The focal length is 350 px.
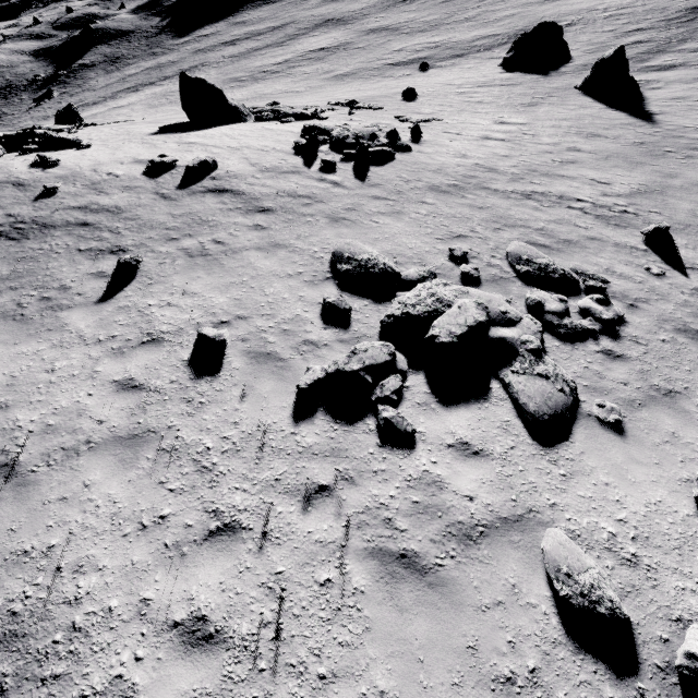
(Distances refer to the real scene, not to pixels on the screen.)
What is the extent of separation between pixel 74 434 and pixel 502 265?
9.95 meters

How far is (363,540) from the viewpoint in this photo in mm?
4629

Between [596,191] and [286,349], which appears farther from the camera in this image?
[596,191]

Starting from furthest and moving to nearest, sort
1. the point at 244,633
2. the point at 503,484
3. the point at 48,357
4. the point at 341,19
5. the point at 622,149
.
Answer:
the point at 341,19, the point at 622,149, the point at 48,357, the point at 503,484, the point at 244,633

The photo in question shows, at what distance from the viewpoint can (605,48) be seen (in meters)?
28.0

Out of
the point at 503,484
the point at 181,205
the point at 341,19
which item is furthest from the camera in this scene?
the point at 341,19

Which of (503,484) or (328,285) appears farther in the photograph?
(328,285)

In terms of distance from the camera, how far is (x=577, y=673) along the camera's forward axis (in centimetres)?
385

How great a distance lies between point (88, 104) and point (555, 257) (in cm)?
9188

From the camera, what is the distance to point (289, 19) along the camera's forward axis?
7781cm

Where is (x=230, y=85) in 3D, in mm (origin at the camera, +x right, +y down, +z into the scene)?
(-16222, -36107, 47844)

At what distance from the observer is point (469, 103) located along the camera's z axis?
22938 mm

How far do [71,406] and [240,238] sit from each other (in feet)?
19.0

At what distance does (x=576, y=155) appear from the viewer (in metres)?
15.1

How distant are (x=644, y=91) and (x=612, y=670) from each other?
95.9 ft

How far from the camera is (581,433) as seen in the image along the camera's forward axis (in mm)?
5984

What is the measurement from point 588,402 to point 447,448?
120 inches

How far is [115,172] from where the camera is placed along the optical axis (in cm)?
1277

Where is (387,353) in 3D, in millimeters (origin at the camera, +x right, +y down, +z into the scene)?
(728, 92, 6562)

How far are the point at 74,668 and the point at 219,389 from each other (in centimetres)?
371

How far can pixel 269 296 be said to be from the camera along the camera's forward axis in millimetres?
7977

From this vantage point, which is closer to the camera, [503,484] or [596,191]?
[503,484]

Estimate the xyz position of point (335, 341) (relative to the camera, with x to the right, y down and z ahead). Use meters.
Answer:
(-0.28, -0.14, 7.07)
